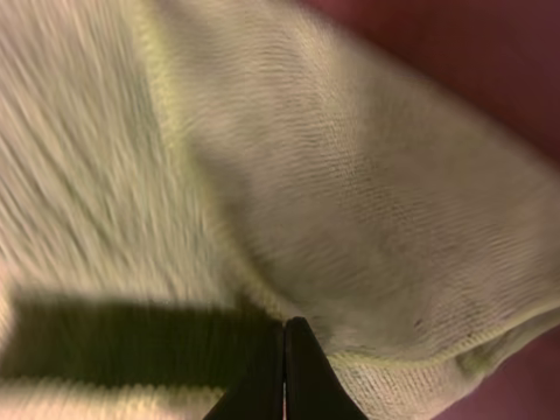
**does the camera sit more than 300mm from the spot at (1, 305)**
No.

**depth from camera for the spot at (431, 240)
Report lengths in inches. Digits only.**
6.2

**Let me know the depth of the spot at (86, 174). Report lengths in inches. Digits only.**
4.9

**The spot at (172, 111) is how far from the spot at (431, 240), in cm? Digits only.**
11.3

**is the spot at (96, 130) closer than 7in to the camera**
Yes.

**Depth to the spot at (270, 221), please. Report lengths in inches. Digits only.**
5.5

